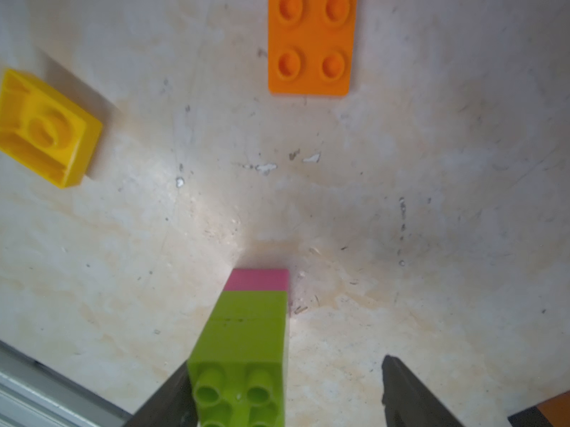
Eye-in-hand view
Seen from the camera, the point at <65, 369> lies at a depth of 0.163 m.
In terms of distance to the camera, between the point at <51, 98> and the point at <300, 320> the larger belongs to the point at <300, 320>.
The straight-line distance between the point at <130, 309> and the point at <65, 369> is 0.074 m.
A straight line from the point at <382, 345> to the point at <51, 98> would be 0.199 m long.
The direct distance between the point at <300, 320> and the point at <518, 395> works out to 0.152 m.
Comparing the point at <200, 128> with the point at <382, 345>, the object at greater depth is the point at <382, 345>.
